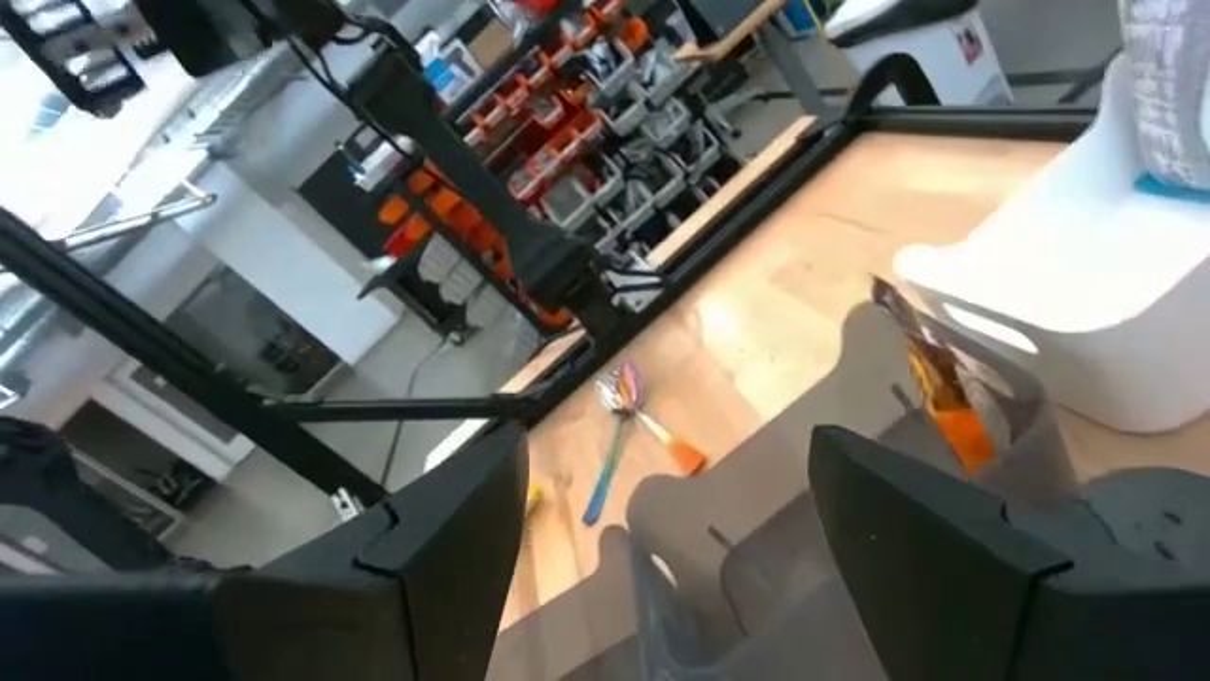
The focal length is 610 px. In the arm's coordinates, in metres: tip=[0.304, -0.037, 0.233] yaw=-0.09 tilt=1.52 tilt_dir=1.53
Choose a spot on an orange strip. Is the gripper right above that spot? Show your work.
Orange strip: pixel (940, 401)
Spot straight below the gripper: below the image
Gap right in the image ≈ 0.053 m
Gap up in the image ≈ 0.128 m
Image right, in the arm's axes = (cos(yaw), sin(yaw)) = (cos(-0.09), sin(-0.09)) = (0.996, -0.090)
Image up, in the arm's axes = (-sin(yaw), cos(yaw)) = (0.090, 0.996)
Move = gap right · image right + gap up · image up = 0.053 · (0.996, -0.090) + 0.128 · (0.090, 0.996) = (0.064, 0.123) m
New position = tip + move = (0.304, -0.037) + (0.064, 0.123) = (0.368, 0.086) m
Length of the move = √(0.064² + 0.123²) = 0.139 m
Lined up (within 0.02 m)? 0.139 ≥ 0.02, so no
